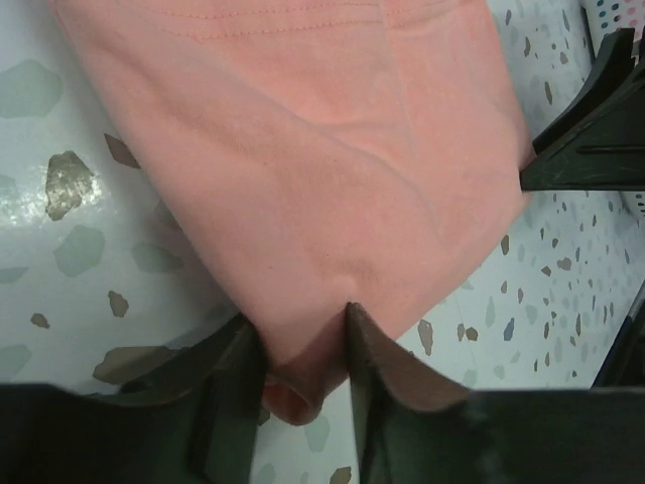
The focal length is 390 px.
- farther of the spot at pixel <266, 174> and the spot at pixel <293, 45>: The spot at pixel <293, 45>.
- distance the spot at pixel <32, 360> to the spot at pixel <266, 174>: 3.3 in.
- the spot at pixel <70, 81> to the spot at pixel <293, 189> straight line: 2.9 in.
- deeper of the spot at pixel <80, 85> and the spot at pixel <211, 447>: The spot at pixel <80, 85>.
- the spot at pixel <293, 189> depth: 5.2 in.
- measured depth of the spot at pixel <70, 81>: 4.6 in.
